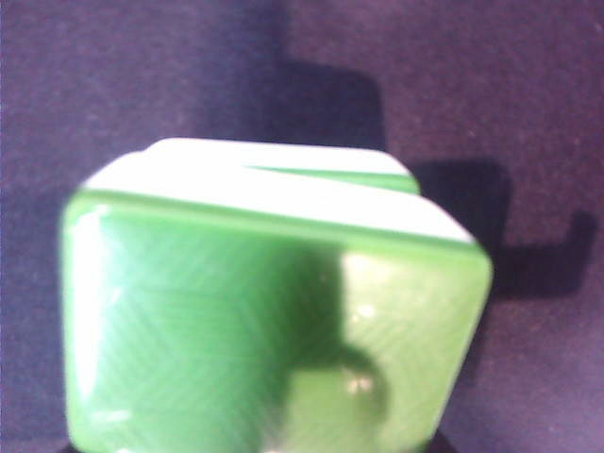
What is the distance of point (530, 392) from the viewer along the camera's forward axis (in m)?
0.111

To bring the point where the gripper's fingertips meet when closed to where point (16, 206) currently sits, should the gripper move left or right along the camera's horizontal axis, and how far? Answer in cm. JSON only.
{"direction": "left", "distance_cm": 4.7}

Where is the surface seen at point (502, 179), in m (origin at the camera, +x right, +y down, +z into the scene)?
(0.039, -0.010, 0.088)

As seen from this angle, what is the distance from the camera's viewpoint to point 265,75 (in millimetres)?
76

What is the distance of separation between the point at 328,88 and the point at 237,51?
0.017 m

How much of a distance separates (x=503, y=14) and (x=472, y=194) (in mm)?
33

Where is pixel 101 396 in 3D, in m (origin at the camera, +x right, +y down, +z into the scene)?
(-0.026, 0.021, 0.054)

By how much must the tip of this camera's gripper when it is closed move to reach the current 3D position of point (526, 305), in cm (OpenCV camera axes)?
(6.0, -2.0, 0.5)

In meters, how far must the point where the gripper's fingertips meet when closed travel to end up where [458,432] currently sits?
0.055

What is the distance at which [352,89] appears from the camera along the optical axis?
0.256 feet

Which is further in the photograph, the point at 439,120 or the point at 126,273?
the point at 439,120

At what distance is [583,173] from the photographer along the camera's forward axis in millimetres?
89

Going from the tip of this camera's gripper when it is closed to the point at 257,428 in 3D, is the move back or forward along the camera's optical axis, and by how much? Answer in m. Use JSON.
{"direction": "back", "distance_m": 0.039}

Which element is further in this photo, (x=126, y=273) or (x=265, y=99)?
(x=265, y=99)

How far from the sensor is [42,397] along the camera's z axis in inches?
3.96

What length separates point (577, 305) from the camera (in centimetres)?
10.2

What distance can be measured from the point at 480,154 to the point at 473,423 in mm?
73

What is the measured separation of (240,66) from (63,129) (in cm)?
3.4

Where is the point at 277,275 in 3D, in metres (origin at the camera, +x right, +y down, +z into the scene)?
(-0.004, 0.005, 0.049)

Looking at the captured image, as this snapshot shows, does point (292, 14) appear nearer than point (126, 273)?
No

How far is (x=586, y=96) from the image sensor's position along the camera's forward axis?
84mm

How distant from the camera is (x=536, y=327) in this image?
103mm

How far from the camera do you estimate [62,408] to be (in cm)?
10.2

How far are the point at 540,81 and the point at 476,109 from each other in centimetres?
1.3

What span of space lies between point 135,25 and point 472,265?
6.5cm
